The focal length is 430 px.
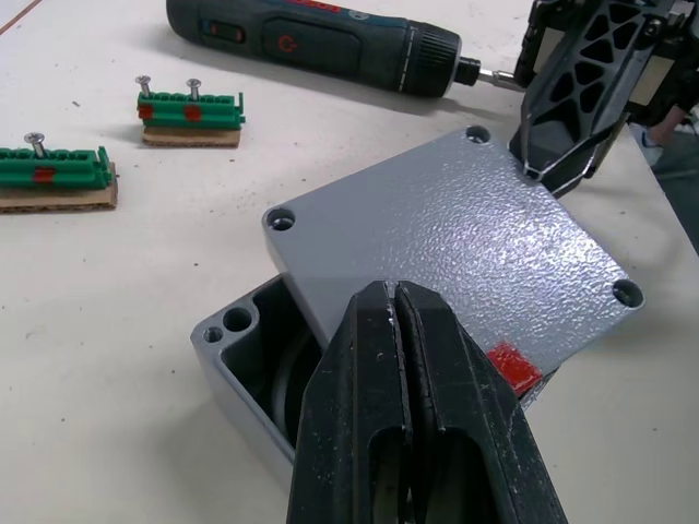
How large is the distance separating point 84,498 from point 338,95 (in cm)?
21.0

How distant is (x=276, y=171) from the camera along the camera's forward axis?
199mm

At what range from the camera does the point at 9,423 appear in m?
0.120

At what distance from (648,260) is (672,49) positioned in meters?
0.104

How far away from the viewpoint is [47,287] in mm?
146

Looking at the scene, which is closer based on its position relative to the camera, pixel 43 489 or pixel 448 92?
pixel 43 489

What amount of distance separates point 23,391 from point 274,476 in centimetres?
7.9

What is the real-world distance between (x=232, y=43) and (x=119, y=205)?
121mm

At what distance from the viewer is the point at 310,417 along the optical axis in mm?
61

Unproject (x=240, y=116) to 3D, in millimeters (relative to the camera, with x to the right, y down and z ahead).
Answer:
(-54, -69, 206)

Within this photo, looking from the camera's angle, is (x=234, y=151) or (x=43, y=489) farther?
(x=234, y=151)

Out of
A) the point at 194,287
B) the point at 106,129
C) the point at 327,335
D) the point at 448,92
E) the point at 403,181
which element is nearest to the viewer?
the point at 327,335

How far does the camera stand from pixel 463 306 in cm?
10.4

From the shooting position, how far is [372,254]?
11.0 centimetres

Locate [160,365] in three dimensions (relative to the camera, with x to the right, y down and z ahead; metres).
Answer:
(-0.062, 0.034, 0.137)

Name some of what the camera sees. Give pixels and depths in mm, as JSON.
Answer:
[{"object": "box", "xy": [246, 359], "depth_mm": 113}, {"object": "lid", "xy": [459, 262], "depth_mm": 110}]

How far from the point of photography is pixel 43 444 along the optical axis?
4.65 inches

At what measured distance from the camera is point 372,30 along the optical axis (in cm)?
22.8
